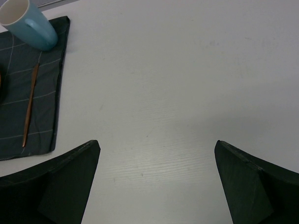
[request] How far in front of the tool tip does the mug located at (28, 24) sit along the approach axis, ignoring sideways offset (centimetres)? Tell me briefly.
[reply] Approx. 32.7 centimeters.
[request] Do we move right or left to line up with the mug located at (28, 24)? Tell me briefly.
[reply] For the mug located at (28, 24), it's left.
